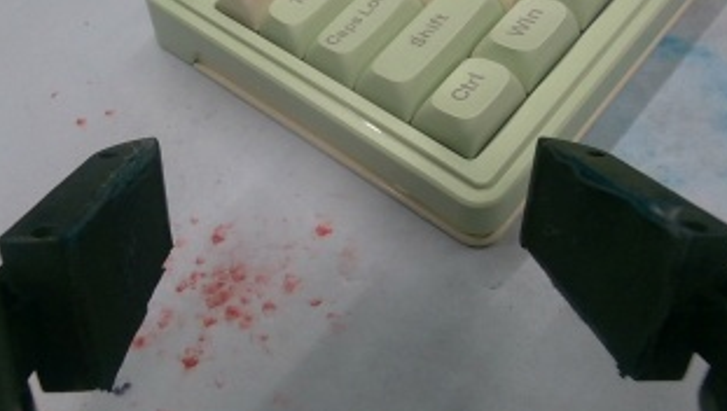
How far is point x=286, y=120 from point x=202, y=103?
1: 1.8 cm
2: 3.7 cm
2: 3.7 cm
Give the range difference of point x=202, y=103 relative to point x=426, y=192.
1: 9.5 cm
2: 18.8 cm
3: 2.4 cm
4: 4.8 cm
4: 4.8 cm
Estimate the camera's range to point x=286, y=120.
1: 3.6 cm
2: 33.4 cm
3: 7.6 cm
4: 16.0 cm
4: 16.0 cm
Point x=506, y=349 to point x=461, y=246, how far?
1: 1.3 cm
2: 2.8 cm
2: 2.8 cm
